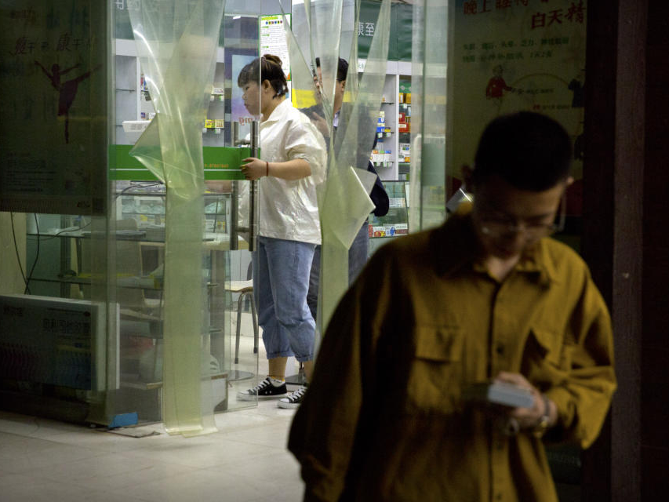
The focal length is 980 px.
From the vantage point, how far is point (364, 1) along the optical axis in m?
4.99

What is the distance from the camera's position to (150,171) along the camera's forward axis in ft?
15.3

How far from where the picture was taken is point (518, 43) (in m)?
3.41

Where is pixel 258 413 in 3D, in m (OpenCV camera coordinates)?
(-0.40, 0.85, 5.13)

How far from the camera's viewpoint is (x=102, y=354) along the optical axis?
15.7ft

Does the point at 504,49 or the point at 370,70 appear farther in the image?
the point at 370,70

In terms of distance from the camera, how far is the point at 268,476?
158 inches

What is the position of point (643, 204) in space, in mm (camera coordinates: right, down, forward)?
(999, -151, 3181)

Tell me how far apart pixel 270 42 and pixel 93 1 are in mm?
2979

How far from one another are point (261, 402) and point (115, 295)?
1.11 meters

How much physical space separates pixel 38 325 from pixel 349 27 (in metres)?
2.31

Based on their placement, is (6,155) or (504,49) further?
(6,155)

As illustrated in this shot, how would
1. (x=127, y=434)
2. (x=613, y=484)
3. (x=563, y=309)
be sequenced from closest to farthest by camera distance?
(x=563, y=309) → (x=613, y=484) → (x=127, y=434)

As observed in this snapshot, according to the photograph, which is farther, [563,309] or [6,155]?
[6,155]

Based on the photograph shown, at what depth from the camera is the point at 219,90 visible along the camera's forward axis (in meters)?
5.21

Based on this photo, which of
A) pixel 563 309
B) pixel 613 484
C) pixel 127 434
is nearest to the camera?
pixel 563 309

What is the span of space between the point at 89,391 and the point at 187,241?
935 millimetres

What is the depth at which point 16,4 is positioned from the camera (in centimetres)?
506

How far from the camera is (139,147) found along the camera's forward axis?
450 centimetres

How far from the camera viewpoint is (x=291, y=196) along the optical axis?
521 cm

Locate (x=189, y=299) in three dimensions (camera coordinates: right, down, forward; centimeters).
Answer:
(-68, 23, 460)

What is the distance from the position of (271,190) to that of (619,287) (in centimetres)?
251

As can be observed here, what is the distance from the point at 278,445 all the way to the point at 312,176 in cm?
148
